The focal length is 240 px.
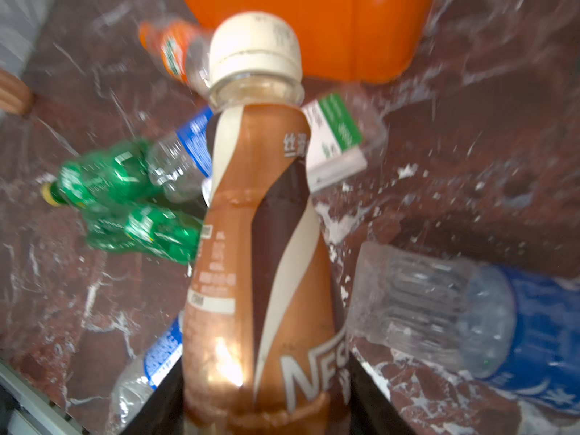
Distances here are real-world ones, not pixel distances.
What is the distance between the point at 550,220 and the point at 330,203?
15.0 centimetres

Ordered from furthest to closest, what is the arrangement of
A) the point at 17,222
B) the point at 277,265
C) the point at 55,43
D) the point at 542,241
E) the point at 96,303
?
the point at 55,43 → the point at 17,222 → the point at 96,303 → the point at 542,241 → the point at 277,265

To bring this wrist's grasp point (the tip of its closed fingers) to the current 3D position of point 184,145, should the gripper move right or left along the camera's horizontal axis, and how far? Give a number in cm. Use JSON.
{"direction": "left", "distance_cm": 9.1}

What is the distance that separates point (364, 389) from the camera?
0.07 meters

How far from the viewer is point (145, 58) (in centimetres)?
34.2

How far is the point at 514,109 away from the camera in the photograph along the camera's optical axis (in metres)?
0.21

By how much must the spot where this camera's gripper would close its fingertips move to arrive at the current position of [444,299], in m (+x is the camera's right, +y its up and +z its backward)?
(0.096, 0.009, -0.053)

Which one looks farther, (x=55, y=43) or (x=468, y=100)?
(x=55, y=43)

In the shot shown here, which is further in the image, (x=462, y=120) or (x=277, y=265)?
(x=462, y=120)

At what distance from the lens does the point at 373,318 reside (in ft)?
0.49

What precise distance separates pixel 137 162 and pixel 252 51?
0.21 meters

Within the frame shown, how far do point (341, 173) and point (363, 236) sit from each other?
5.4cm

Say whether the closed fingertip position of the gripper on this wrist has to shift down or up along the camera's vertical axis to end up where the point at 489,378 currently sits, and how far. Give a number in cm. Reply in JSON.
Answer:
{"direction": "down", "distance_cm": 2.6}

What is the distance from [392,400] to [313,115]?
213 mm

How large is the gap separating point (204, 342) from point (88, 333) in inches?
12.09

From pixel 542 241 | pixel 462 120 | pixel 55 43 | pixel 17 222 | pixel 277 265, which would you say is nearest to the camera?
pixel 277 265

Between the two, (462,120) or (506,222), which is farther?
(462,120)

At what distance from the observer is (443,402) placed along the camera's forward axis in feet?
0.59

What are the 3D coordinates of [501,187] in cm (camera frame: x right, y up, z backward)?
(15.8, 2.1, -20.4)

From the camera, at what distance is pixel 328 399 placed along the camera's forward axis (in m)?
0.06

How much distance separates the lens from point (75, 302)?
0.27m

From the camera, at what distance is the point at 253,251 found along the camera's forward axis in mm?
63

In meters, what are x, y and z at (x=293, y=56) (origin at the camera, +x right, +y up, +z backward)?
(0.001, 0.050, -0.081)

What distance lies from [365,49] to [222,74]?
182 mm

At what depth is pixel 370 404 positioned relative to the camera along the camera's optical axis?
6.7 cm

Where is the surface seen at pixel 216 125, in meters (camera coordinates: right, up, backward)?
(-0.024, 0.028, -0.078)

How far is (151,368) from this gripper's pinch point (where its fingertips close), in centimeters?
13.6
